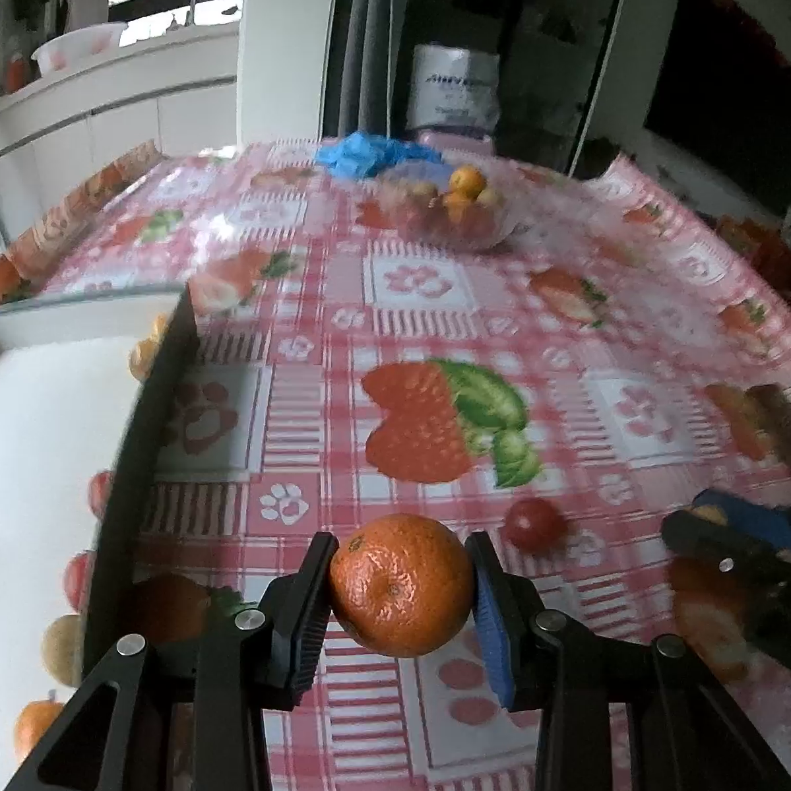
<question>Could you tell me the width of the large orange mandarin at (402,585)?</question>
<answer>3.6 cm</answer>
<question>For this photo, is the small red fruit at (534,524) or the large orange mandarin at (402,585) closer to the camera?</question>
<answer>the large orange mandarin</answer>
